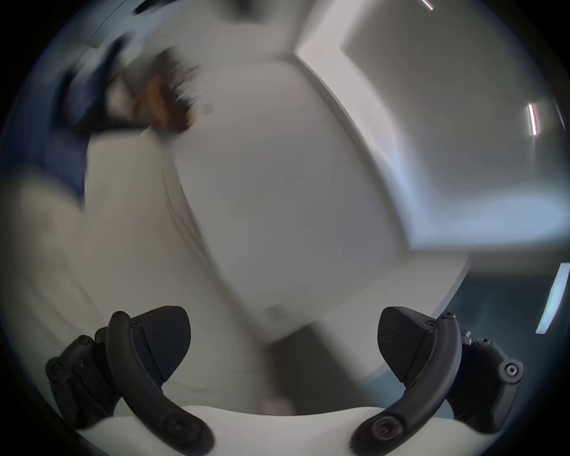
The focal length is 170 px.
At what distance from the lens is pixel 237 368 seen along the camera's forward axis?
571 mm

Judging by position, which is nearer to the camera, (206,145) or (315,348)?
(315,348)

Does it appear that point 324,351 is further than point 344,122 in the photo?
No

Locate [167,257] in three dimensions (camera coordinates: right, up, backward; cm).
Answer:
(-57.1, -14.4, -68.5)

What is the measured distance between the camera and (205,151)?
1.410m

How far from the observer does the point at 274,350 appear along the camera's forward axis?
109.3 centimetres

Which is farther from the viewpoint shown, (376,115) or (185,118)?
(376,115)

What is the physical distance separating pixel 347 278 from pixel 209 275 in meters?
1.228

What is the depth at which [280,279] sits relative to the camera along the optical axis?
4.705 ft

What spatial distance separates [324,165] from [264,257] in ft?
3.436

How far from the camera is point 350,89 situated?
5.071 feet

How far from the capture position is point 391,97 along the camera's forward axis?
3.960 feet

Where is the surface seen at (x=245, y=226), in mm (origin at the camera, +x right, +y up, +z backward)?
(-340, 11, -1424)

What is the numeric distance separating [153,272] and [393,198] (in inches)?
81.92

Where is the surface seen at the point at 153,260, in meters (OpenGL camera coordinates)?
(-0.556, -0.136, -0.563)

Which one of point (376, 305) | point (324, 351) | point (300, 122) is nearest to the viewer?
point (324, 351)

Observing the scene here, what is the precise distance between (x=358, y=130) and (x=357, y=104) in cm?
50.5

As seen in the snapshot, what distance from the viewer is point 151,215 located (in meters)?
0.698

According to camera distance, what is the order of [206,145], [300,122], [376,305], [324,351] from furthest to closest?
[300,122]
[206,145]
[376,305]
[324,351]

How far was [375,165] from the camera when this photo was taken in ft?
5.192

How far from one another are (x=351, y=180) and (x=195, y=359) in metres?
1.809

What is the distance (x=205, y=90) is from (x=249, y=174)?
53.27 inches

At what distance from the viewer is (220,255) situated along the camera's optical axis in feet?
4.531
